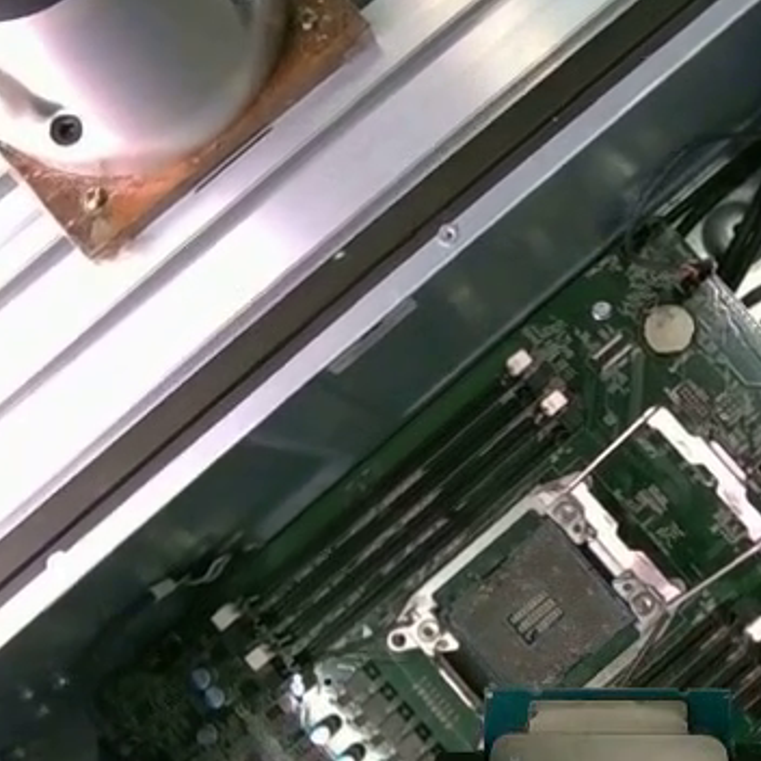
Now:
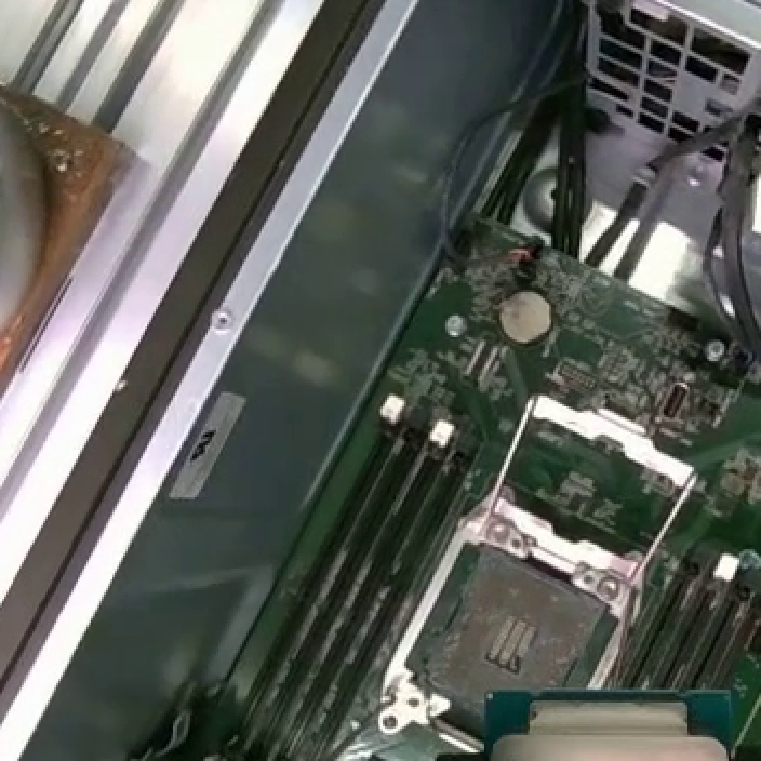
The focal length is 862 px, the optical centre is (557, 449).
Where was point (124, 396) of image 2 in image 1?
[337, 266]
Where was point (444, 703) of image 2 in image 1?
[453, 643]
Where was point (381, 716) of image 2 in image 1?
[393, 632]
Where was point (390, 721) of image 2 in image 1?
[399, 639]
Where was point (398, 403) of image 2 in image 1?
[526, 359]
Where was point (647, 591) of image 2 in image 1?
[676, 619]
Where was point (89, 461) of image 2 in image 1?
[284, 311]
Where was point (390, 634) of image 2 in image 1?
[430, 562]
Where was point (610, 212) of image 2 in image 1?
out of view
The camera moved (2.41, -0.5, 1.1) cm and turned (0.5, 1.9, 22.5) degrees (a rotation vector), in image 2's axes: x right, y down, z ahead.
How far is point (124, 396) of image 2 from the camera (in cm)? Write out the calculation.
In image 1: (337, 266)
Lens distortion: small
With the camera's turn undone = (337, 266) rotated by (-0.5, -1.9, -22.5) degrees = (255, 376)
Disparity in x = 255 - 124 = 131 px
Pixels from centre = 255 - 557 = -302 px
Depth = (focal length * move right - pixels from centre * move ahead) / disparity = (862 * 2.41 - (-302) * 1.1) / 131 = (2077.42 - (-332.2)) / 131 = 2409.62 / 131 = 18.4 cm
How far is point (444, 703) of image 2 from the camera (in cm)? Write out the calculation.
In image 1: (453, 643)
Lens distortion: small
With the camera's turn undone = (453, 643) rotated by (-0.5, -1.9, -22.5) degrees = (509, 682)
Disparity in x = 509 - 444 = 65 px
Pixels from centre = 509 - 557 = -48 px
Depth = (focal length * move right - pixels from centre * move ahead) / disparity = (862 * 2.41 - (-48) * 1.1) / 65 = (2077.42 - (-52.8)) / 65 = 2130.22 / 65 = 32.8 cm
